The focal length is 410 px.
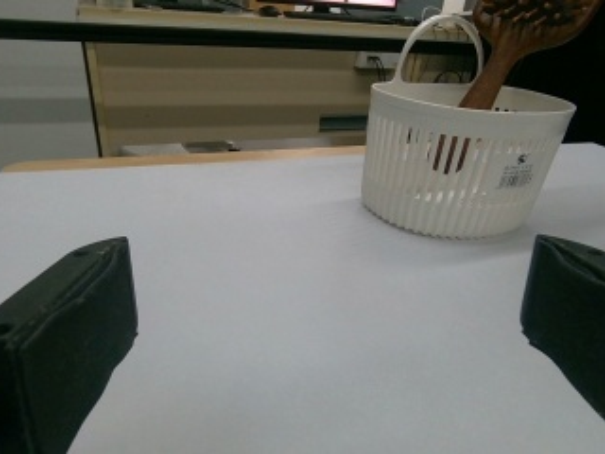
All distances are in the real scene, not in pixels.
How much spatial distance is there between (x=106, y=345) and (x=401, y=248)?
25.8 cm

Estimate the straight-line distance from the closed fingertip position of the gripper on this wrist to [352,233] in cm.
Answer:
21.2

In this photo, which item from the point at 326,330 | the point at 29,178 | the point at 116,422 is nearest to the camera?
the point at 116,422

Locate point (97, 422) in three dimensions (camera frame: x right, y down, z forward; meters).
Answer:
(-0.083, 0.079, 0.162)

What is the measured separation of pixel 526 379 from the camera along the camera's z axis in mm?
204

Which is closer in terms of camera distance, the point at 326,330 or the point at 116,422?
the point at 116,422

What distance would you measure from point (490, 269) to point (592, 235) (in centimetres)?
13.2

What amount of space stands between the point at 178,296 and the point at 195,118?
1.30 m

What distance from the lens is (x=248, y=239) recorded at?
302 millimetres

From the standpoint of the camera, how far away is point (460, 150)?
0.29 meters

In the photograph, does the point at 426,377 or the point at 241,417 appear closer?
the point at 241,417

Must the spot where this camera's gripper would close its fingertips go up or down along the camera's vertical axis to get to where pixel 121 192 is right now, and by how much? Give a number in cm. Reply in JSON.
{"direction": "up", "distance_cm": 3.9}

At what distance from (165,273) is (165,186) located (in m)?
0.14

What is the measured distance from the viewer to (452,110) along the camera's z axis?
0.28 metres

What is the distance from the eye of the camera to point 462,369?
206mm

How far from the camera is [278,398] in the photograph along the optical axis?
181mm

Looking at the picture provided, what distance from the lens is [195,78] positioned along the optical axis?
1.36 metres

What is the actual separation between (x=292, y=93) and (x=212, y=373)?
56.97 inches

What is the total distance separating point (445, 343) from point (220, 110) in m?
1.36

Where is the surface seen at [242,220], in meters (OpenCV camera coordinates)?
(-0.048, -0.005, 0.328)

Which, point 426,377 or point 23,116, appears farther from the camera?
point 23,116

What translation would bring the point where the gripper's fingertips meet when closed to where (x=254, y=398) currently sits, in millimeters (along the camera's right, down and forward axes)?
(-26, 68, 66)

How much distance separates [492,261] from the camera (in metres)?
0.30

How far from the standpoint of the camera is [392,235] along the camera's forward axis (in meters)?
0.33

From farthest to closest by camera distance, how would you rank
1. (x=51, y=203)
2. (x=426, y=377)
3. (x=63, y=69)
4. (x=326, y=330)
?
(x=63, y=69), (x=51, y=203), (x=326, y=330), (x=426, y=377)

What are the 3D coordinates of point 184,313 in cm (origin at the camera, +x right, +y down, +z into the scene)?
(-6.6, 4.8, 22.5)

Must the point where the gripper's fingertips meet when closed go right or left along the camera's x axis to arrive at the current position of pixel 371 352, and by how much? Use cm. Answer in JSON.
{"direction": "right", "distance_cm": 3.0}
